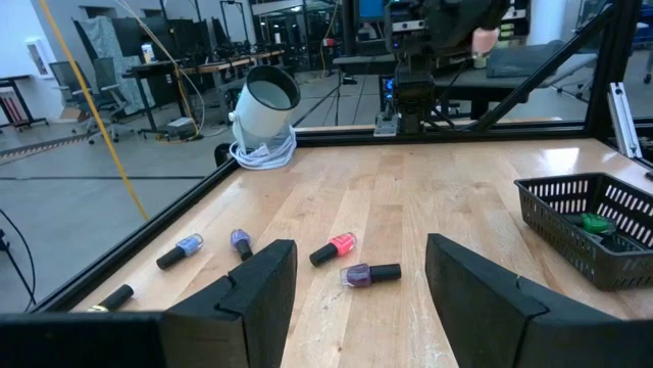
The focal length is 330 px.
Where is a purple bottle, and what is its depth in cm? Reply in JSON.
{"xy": [359, 275], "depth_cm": 34.3}
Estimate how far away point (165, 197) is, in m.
2.521
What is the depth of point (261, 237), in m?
0.458
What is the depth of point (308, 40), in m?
4.008
